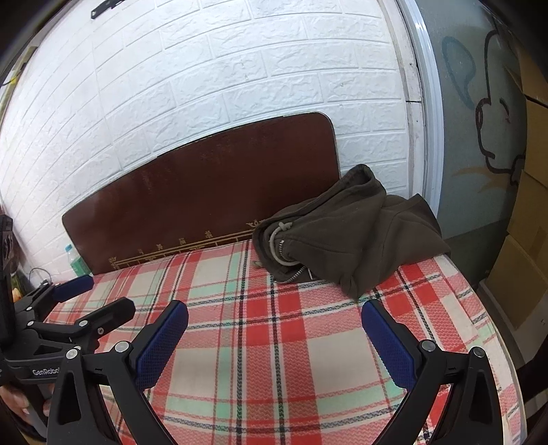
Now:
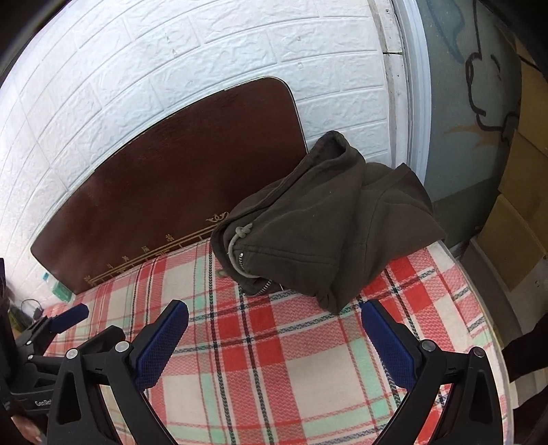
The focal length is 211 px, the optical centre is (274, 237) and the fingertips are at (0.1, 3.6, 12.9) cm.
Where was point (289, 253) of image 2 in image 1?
[322, 244]
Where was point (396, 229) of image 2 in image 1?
[408, 239]
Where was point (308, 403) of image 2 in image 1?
[324, 379]
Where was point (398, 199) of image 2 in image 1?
[410, 218]
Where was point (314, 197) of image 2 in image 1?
[343, 211]
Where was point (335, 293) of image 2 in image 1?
[356, 280]
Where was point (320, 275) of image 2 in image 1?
[346, 261]
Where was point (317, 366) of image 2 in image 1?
[336, 345]
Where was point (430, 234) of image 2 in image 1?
[436, 247]
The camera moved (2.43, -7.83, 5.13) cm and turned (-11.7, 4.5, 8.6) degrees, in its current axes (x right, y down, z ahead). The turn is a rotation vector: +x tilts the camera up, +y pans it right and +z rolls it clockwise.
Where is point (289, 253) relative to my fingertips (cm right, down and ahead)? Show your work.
In image 1: (322, 244)
Lens distortion: small
Without the rotation = (322, 244) rotated by (11.7, -4.5, -8.6) degrees = (303, 195)
Shift in y = 195 - 253 = -58 px
Pixels from centre = 195 - 237 = -42 px
Depth = (focal length * move down - pixels from centre * move ahead) / shift = (211 * (-7.83) - (-42) * 5.13) / (-58) = (-1652.13 - (-215.46)) / (-58) = -1436.67 / (-58) = 24.8 cm
Right of the camera = (x - centre x) * depth / focal length = (289 - 274) * 24.8 / 211 = 1.8 cm
Down from the camera = (y - centre y) * depth / focal length = (253 - 237) * 24.8 / 211 = 1.9 cm
From the fingertips = (right, down, depth) - fingertips = (1.8, 1.9, 24.8) - (0.1, 3.6, 12.9) = (1.7, -1.7, 11.9) cm
Between the fingers? no
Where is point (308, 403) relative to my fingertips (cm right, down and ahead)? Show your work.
In image 1: (324, 379)
Lens distortion: too large to triangulate
Depth by eye ~ 18.4 cm
Right of the camera ~ 3.9 cm
Down from the camera ~ 19.0 cm
From the fingertips = (right, down, depth) - fingertips = (3.9, 19.0, 18.4) - (0.1, 3.6, 12.9) = (3.8, 15.4, 5.5) cm
Between the fingers? no
